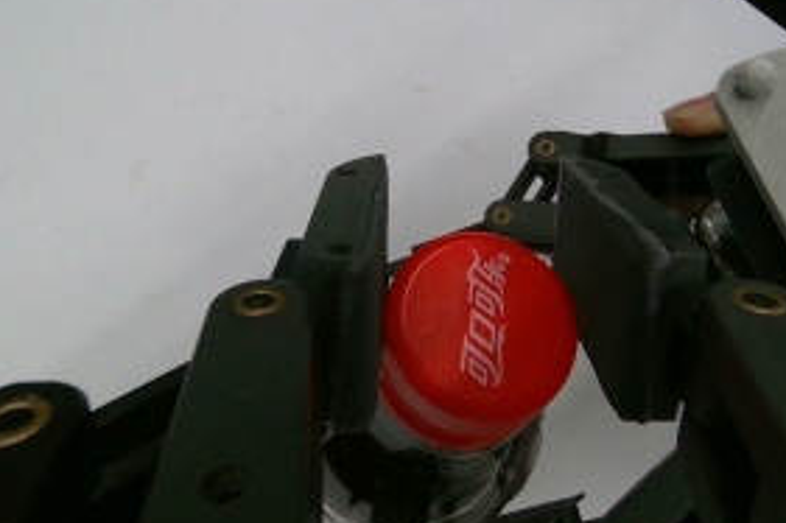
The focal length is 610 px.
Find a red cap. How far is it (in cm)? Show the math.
Location: (476, 359)
Edge pixels: (474, 450), (484, 235)
Size in pixels = √((484 - 474)² + (450 - 235)²) = 215 px
True size ≈ 3.2 cm
Depth = focal length · true size / size in pixels = 610 · 3.2 / 215 = 9.1 cm
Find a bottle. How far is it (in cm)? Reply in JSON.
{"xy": [423, 476], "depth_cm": 13.3}
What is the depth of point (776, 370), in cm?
6.2
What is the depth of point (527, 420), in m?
0.087
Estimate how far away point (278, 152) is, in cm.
31.0
